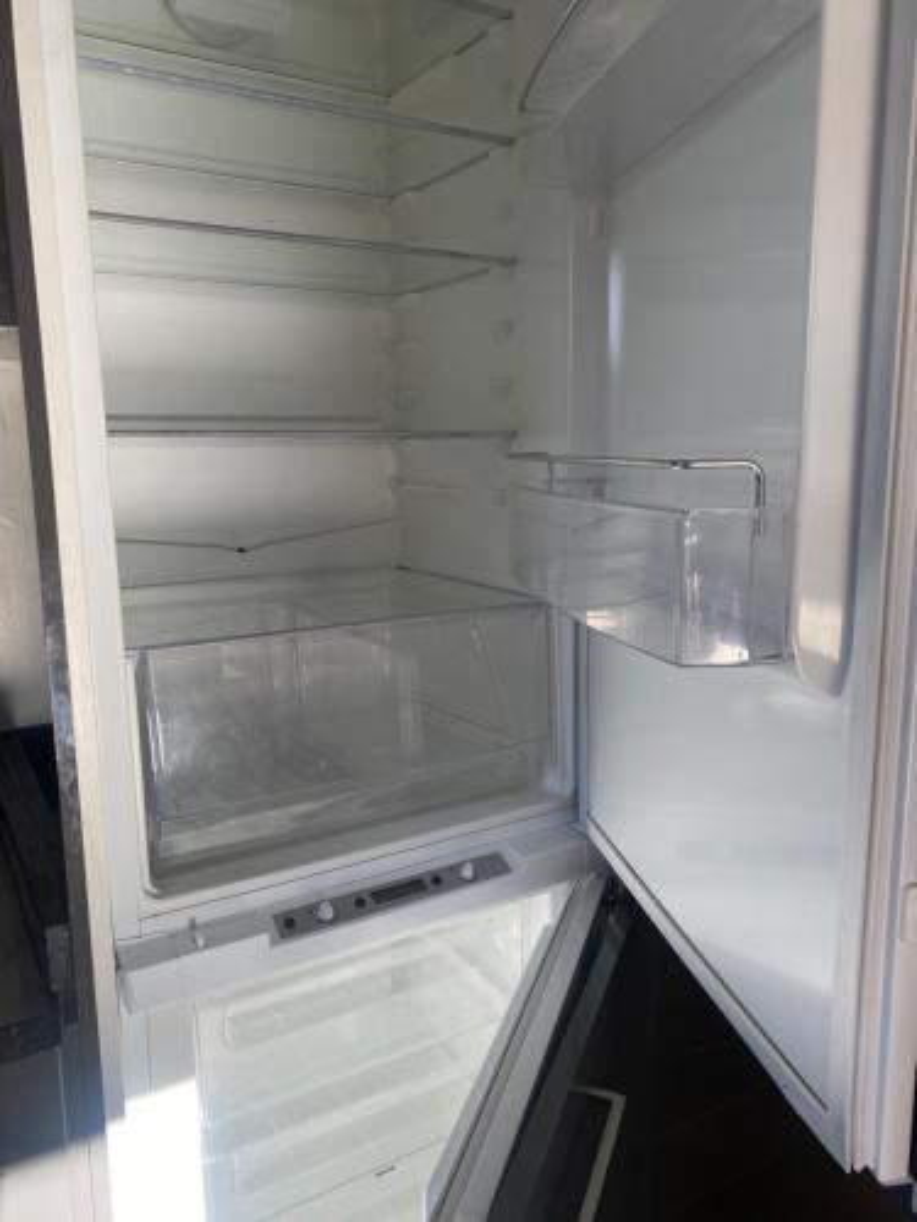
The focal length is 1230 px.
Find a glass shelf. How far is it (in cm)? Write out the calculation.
Position in the image: (262, 128)
Edges: (81, 98), (507, 147)
Size in the image = sqrt((507 - 81)^2 + (147 - 98)^2) = 429 px
Real size: about 44.0 cm
Distance = focal length * real size / size in the image = 1230 * 44.0 / 429 = 126.2 cm
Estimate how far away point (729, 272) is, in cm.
82.7
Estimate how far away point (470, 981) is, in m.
1.269
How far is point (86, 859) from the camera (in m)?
0.882
